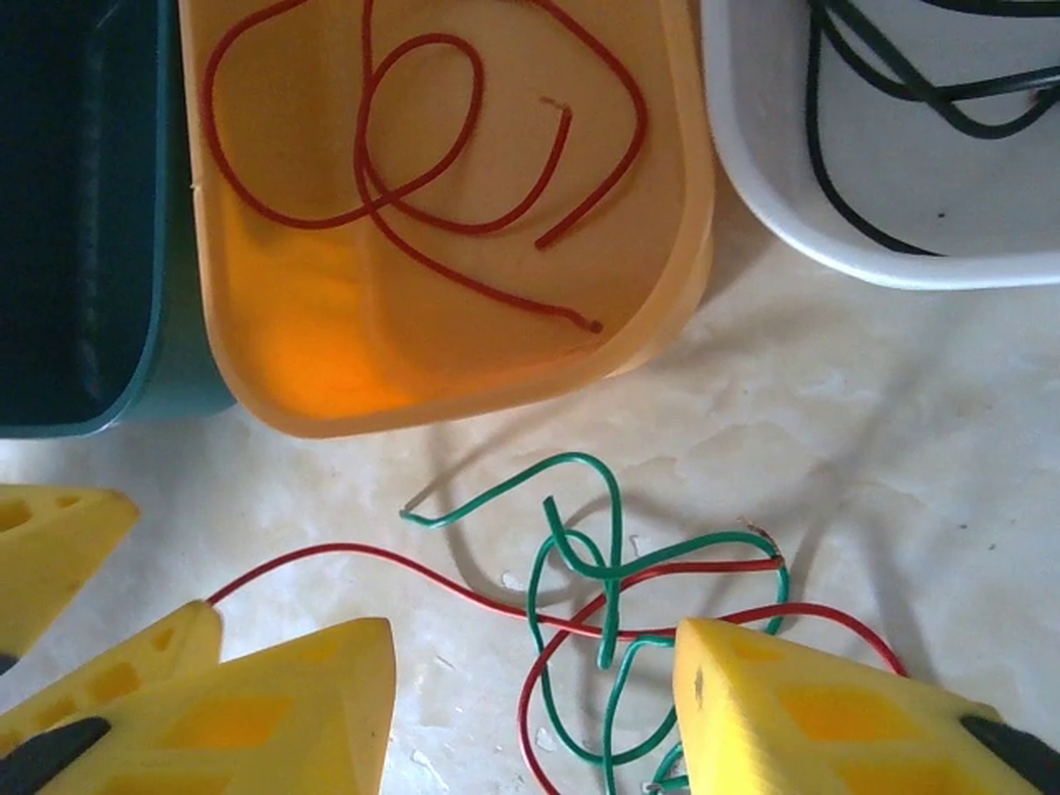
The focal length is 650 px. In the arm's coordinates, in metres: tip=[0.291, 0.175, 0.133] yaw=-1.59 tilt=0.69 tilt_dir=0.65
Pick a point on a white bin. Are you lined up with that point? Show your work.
White bin: at (996, 181)
Where the gripper would land if it went straight down: (712, 543)
Offset right in the image ≈ 0.077 m
Offset up in the image ≈ 0.100 m
Image right, in the arm's axes = (cos(yaw), sin(yaw)) = (cos(-1.59), sin(-1.59)) = (-0.019, -1.000)
Image up, in the arm's axes = (-sin(yaw), cos(yaw)) = (1.000, -0.019)
Move = offset right * image right + offset up * image up = 0.077 * (-0.019, -1.000) + 0.100 * (1.000, -0.019) = (0.099, -0.079) m
Target = tip + move = (0.291, 0.175) + (0.099, -0.079) = (0.390, 0.096) m
Length of the move = sqrt(0.099^2 + (-0.079)^2) = 0.127 m
Lined up (within 0.02 m)? 0.127 >= 0.02, so no
